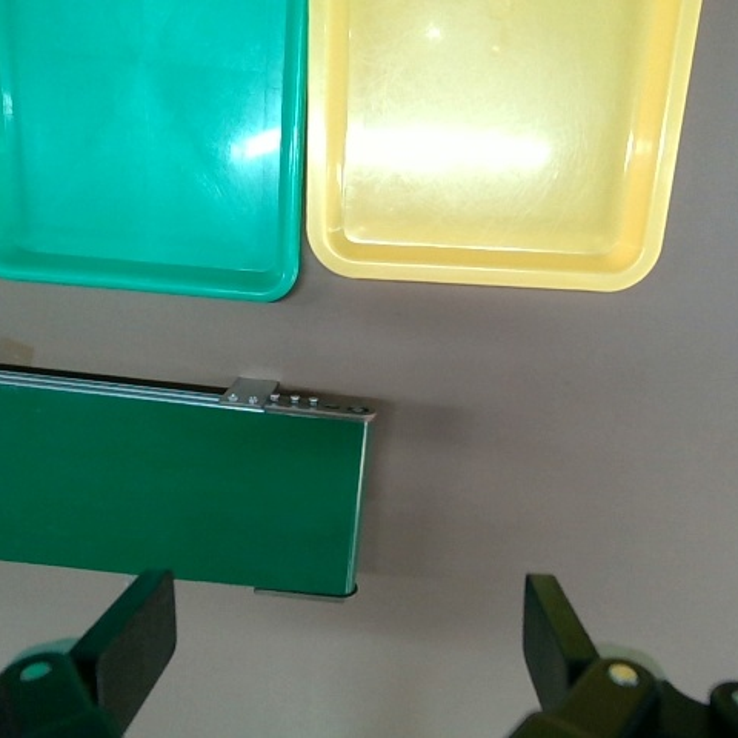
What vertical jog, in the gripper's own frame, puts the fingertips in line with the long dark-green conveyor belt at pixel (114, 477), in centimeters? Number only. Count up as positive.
-5.4
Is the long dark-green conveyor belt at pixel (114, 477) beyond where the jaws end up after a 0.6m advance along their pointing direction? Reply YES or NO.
NO
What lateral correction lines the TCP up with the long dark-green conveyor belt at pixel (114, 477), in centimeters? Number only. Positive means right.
-20.0
